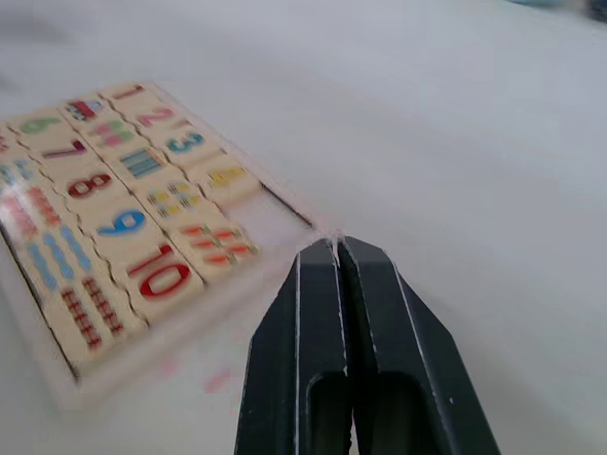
(1) What's the distance from my viewpoint to the point at x=99, y=349? No need to be exact.
Solution: about 142 mm
(2) Quick one: depth of the point at x=335, y=337? No need to be exact.
Solution: about 63 mm
(3) As seen in the photo, which lies farther from the camera: the point at x=1, y=242 or the point at x=265, y=358?
Solution: the point at x=1, y=242
